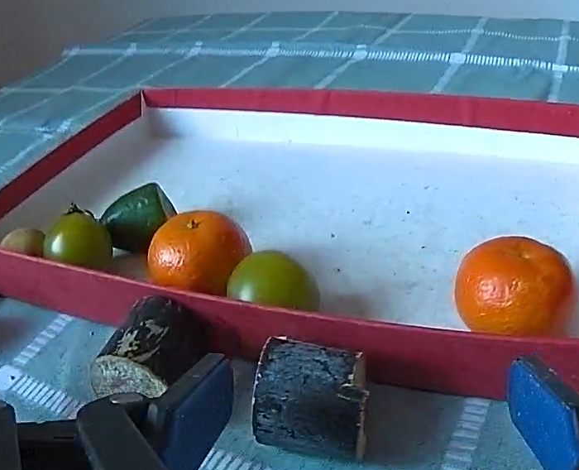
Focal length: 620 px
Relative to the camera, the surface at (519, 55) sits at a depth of 20 in.
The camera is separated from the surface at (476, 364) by 7 in.
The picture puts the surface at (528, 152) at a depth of 13 in.
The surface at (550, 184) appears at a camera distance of 12 in.
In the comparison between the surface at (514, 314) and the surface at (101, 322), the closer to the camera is the surface at (514, 314).
